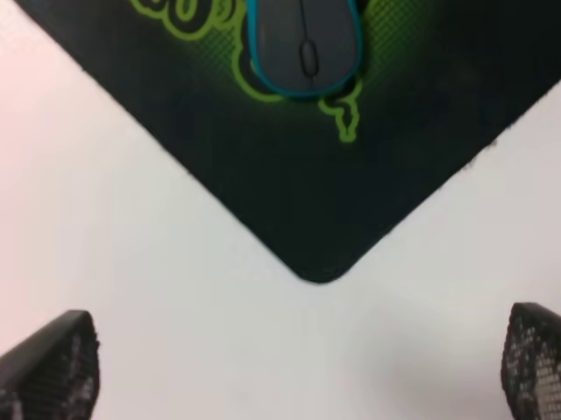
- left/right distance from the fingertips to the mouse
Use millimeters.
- 9 millimeters to the right
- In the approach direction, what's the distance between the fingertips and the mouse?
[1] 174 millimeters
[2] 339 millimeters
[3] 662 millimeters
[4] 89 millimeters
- 1
